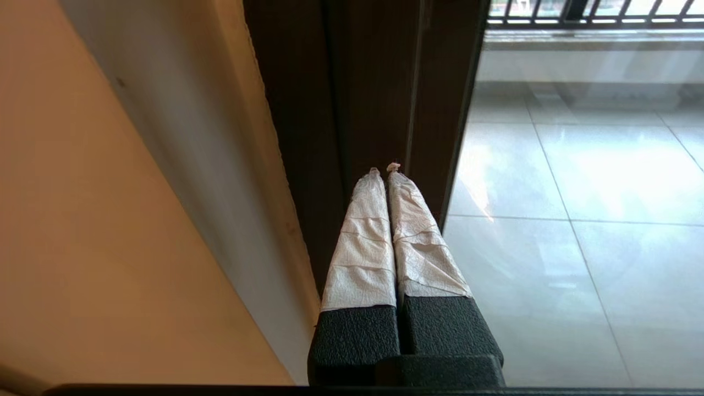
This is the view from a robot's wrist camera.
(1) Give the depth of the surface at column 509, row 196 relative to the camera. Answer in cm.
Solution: ~138.6 cm
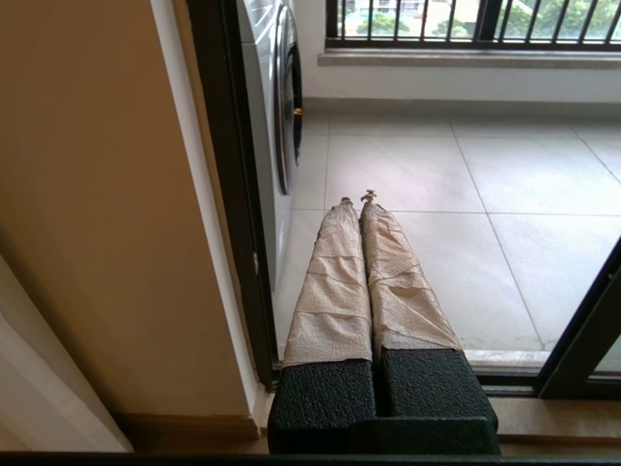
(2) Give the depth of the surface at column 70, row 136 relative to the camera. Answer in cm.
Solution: ~41.2 cm
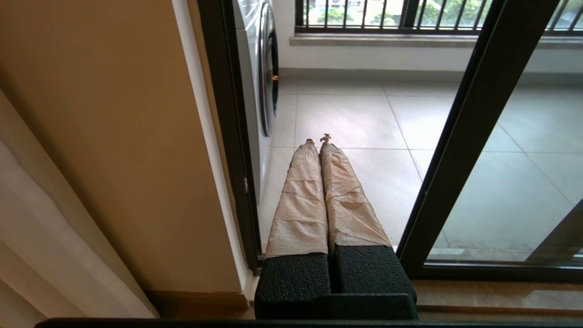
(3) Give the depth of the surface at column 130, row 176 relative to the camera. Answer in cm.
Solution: ~49.7 cm
